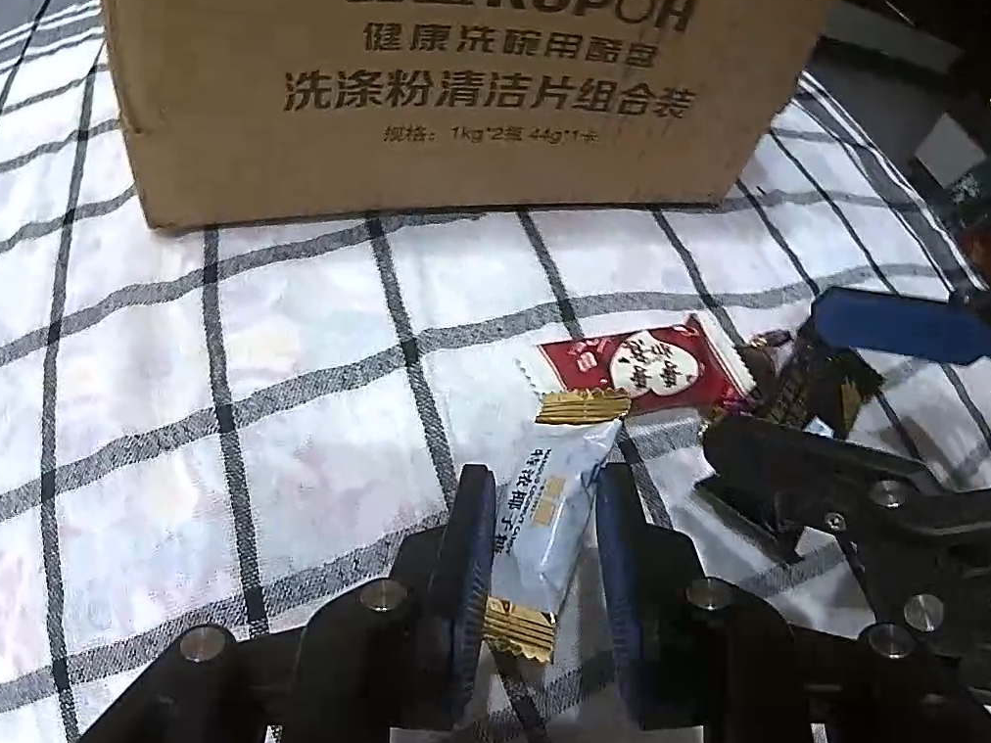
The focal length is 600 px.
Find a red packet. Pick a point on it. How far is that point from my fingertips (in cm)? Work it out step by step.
Where the fingertips would meet: pixel (543, 487), depth ≈ 13.1 cm
Red packet: pixel (684, 364), depth ≈ 17.5 cm
Ahead = object depth − fingertip depth = 17.5 − 13.1 = 4.4 cm
Right of the fingertips ≈ 4.2 cm
Down from the fingertips ≈ -2.5 cm
Straight-line distance = √(ahead² + right² + down²) = √(4.4² + 4.2² + (-2.5)²) = 6.6 cm
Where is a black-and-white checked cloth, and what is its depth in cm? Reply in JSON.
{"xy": [59, 435], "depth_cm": 13.0}
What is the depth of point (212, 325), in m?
0.165
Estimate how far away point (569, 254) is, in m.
0.221
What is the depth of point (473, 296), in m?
0.198
